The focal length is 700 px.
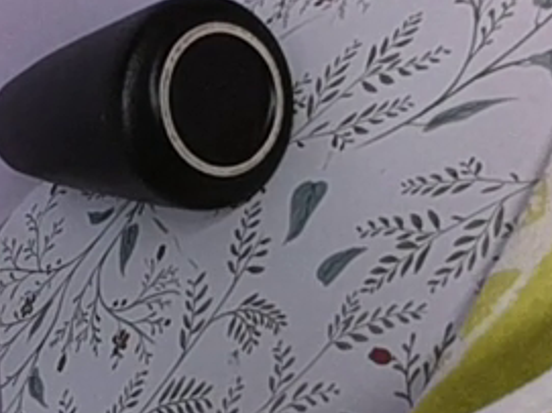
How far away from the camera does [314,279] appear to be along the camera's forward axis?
0.28 m

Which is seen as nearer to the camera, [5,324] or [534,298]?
[534,298]

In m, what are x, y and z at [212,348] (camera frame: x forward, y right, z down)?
(0.299, -0.028, 0.062)

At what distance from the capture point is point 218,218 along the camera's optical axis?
0.34 metres

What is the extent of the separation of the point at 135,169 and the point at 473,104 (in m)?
0.14

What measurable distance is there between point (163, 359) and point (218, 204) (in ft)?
0.25

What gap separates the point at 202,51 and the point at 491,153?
12.5 centimetres

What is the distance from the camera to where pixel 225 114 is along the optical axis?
0.30 metres

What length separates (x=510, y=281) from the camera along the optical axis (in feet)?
0.71

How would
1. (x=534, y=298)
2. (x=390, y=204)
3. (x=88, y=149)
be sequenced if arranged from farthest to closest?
(x=88, y=149)
(x=390, y=204)
(x=534, y=298)

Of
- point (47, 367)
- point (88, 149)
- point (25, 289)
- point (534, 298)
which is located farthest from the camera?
point (25, 289)

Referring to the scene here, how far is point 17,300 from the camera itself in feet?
1.40

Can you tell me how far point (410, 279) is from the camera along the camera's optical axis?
0.839 ft

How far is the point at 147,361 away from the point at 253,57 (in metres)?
0.15

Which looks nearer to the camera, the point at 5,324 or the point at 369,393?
the point at 369,393

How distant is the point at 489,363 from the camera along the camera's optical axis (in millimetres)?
202

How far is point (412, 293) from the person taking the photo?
0.825 ft

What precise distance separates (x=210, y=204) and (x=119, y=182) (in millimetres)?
42

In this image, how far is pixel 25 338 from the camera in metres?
0.40

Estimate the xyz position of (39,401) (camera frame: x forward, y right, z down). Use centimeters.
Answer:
(35.7, -13.0, 10.7)

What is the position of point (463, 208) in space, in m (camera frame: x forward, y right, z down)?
(0.257, 0.071, 0.000)

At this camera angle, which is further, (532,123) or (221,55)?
(221,55)

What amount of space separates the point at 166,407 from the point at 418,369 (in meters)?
0.12
